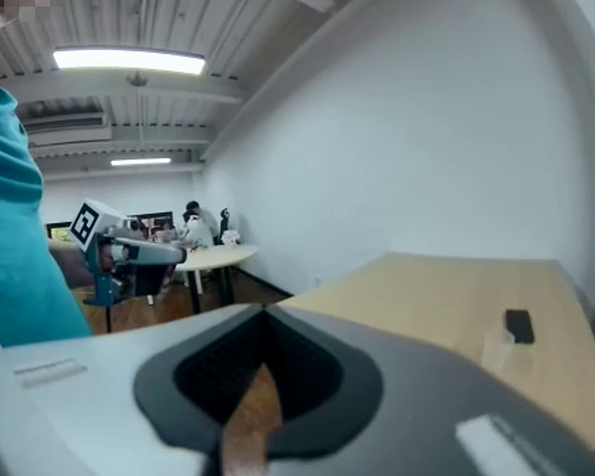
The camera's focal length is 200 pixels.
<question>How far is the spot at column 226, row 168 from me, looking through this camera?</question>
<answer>About 328.3 centimetres.</answer>
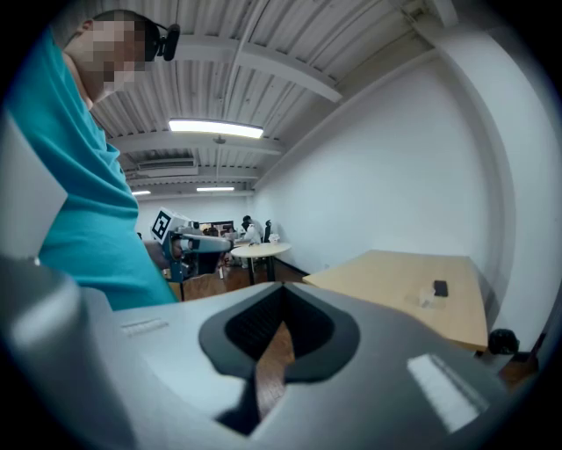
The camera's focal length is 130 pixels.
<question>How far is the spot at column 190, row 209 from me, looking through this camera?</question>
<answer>About 444.2 centimetres.</answer>
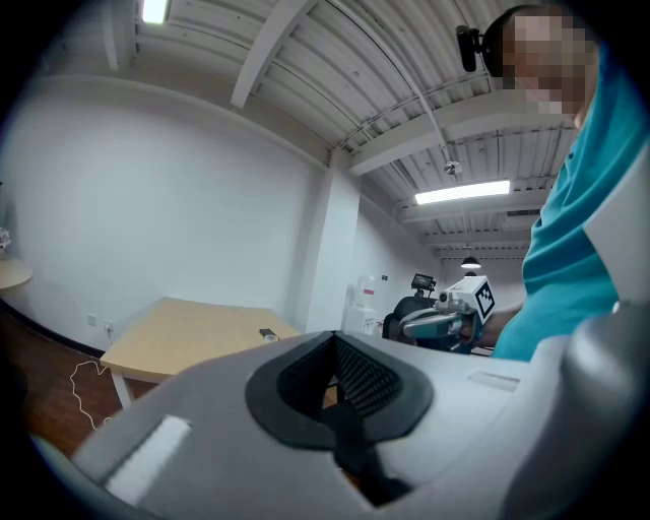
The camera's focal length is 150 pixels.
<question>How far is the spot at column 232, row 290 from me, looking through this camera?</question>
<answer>About 121.0 centimetres.</answer>
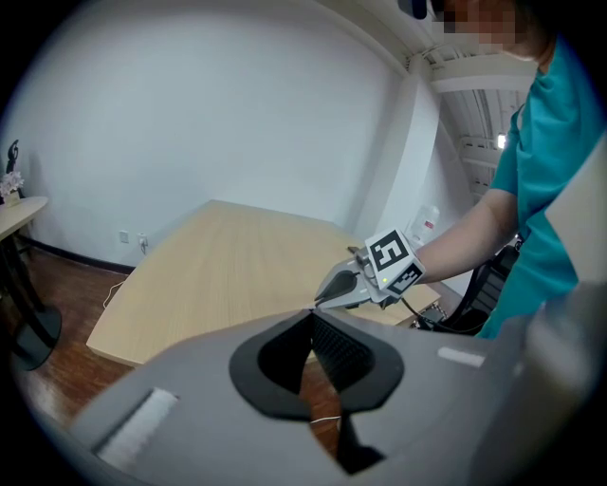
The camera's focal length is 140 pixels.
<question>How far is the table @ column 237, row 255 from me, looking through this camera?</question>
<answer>About 37.2 centimetres.</answer>
